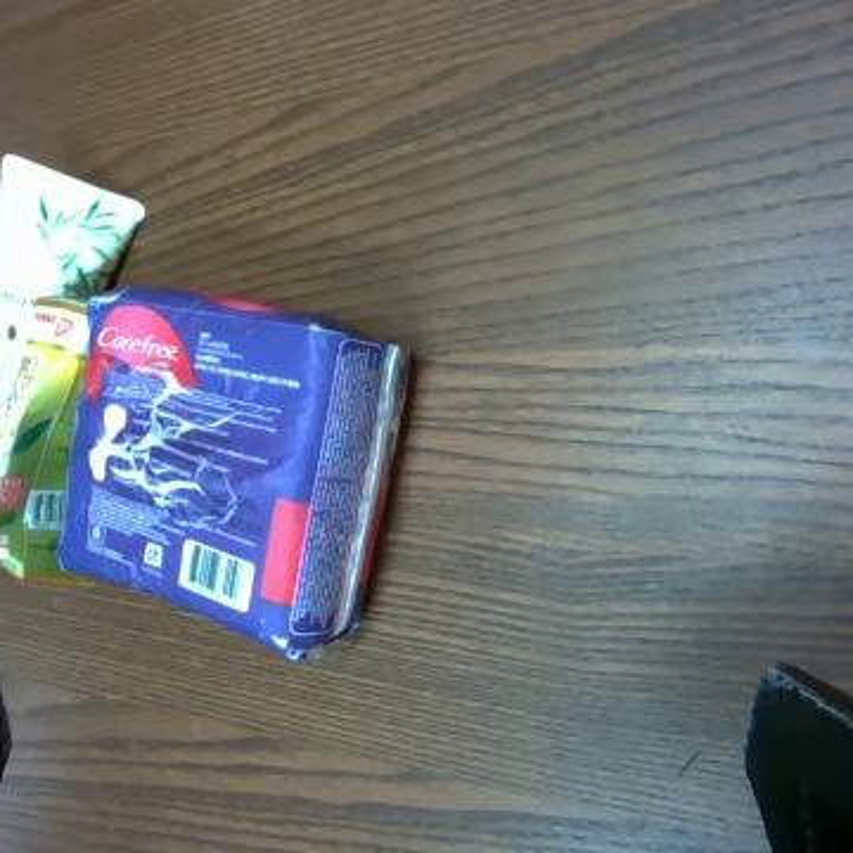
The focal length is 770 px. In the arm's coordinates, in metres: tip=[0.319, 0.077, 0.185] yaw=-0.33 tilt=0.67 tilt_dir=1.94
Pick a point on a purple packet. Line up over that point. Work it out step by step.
Purple packet: pixel (245, 399)
Where the gripper would land: (629, 557)
Gap right in the picture ≈ -0.125 m
Gap up in the picture ≈ 0.056 m
Picture right, in the arm's axes = (cos(yaw), sin(yaw)) = (cos(-0.33), sin(-0.33)) = (0.946, -0.324)
Picture up, in the arm's axes = (-sin(yaw), cos(yaw)) = (0.324, 0.946)
Move = gap right * picture right + gap up * picture up = -0.125 * (0.946, -0.324) + 0.056 * (0.324, 0.946) = (-0.100, 0.093) m
Target = tip + move = (0.319, 0.077) + (-0.100, 0.093) = (0.219, 0.170) m
Length of the move = sqrt((-0.100)^2 + 0.093^2) = 0.137 m
Already lined up (within 0.02 m)? 0.137 >= 0.02, so no
